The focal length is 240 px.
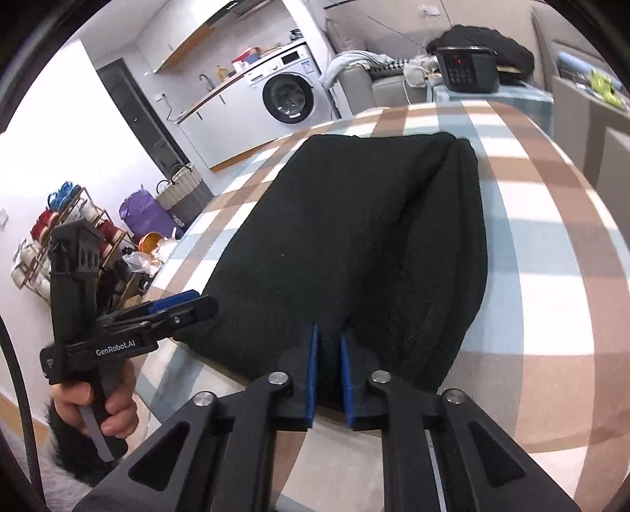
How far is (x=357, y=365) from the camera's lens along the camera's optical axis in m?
0.087

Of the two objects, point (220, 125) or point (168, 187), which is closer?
point (168, 187)

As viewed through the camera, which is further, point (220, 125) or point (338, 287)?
point (220, 125)

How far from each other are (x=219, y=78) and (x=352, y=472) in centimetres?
355.0

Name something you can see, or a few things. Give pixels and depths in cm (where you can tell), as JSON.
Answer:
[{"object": "black knit garment", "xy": [354, 236], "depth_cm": 17.7}, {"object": "checked tablecloth", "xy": [551, 236]}]

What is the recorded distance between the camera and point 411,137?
0.811 ft

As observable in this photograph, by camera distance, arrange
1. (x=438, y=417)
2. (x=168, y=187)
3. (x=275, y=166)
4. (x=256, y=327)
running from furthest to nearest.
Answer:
1. (x=168, y=187)
2. (x=275, y=166)
3. (x=256, y=327)
4. (x=438, y=417)

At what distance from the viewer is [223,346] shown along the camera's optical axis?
17.6 cm

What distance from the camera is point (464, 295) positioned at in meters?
0.138

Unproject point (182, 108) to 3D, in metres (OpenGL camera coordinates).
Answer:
(-2.020, 2.305, -2.401)

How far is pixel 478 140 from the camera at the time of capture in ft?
0.870

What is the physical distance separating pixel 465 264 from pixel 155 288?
44.9 cm

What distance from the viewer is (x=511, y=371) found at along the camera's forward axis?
105 mm

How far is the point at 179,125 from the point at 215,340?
3.696 meters

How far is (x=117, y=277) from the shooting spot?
3.649 ft

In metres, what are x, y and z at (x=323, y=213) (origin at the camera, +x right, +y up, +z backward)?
(-0.001, 0.052, -0.217)

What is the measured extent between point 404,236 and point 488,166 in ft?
0.571

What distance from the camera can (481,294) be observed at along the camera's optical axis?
5.36 inches
